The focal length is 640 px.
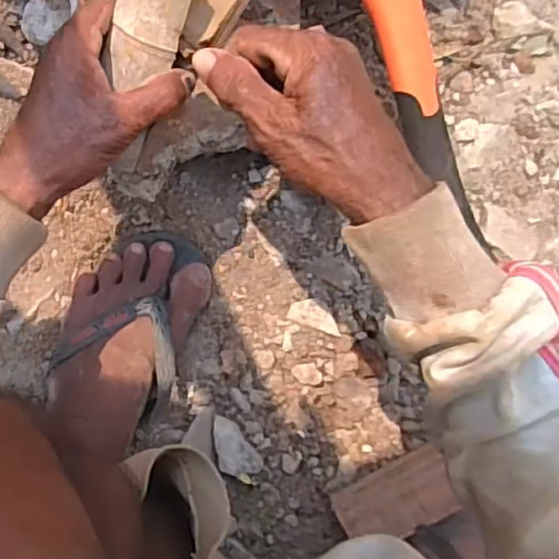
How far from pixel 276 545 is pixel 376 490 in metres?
0.113

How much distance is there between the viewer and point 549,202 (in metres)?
0.594

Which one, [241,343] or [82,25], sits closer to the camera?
[82,25]

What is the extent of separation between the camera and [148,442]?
1.859 feet

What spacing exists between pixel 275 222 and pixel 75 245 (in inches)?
6.91

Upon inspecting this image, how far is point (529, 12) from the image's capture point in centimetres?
57.1

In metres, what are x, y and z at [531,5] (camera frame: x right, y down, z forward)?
(0.208, -0.237, 0.573)

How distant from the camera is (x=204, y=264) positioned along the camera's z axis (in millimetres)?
556

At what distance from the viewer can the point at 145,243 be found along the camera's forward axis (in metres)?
0.539

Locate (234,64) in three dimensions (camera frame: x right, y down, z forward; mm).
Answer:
(-25, -119, 340)

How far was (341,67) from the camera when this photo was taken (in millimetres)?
332

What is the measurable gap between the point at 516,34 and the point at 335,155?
1.041 ft

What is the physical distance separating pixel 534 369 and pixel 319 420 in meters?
0.289

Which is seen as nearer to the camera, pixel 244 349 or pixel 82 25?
pixel 82 25

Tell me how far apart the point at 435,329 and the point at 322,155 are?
0.102 metres

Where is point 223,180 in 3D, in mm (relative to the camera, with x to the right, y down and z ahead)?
(-52, -88, 553)

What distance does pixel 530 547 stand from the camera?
355mm

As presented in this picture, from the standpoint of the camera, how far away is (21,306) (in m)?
0.541

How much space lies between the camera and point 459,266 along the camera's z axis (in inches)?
13.20

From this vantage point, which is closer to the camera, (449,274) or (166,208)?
(449,274)

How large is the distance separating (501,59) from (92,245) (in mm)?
379
